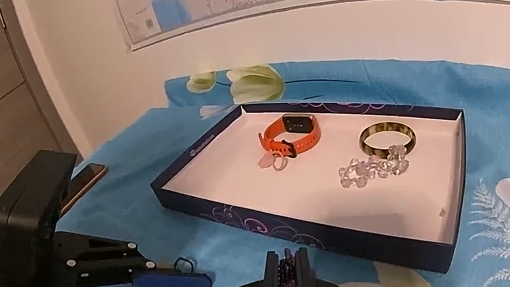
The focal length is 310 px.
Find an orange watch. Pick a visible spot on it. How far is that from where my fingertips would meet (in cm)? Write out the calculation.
Where the fingertips would meet: pixel (286, 269), depth ≈ 12.9 cm
Orange watch: pixel (297, 124), depth ≈ 36.9 cm
Forward = object depth - fingertip depth = 36.9 - 12.9 = 24.0 cm
Right of the fingertips ≈ 1.5 cm
Down from the fingertips ≈ -11.0 cm
Total distance = sqrt(forward^2 + right^2 + down^2) = sqrt(24.0^2 + 1.5^2 + (-11.0)^2) = 26.4 cm
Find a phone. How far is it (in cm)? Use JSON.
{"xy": [92, 173], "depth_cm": 44.2}
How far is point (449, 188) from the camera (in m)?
0.242
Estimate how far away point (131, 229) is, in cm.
31.3
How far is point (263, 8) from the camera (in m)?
0.441
